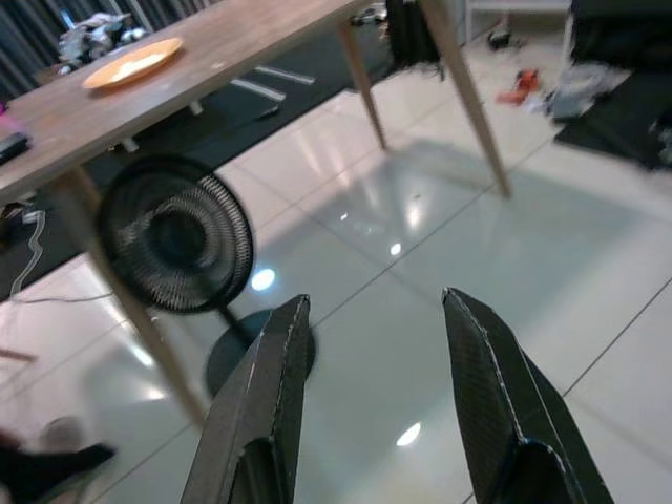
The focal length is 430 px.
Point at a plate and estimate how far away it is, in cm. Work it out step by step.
Location: (141, 62)
Edge pixels: (87, 88), (182, 41)
Span in the image = √((182 − 87)² + (88 − 41)²) = 106 px
Actual span ≈ 20.7 cm
Depth = focal length × actual span / span in the image = 430 × 20.7 / 106 = 84.0 cm
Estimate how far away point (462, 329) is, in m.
0.09
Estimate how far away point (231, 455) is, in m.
0.06
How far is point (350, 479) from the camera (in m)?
0.82
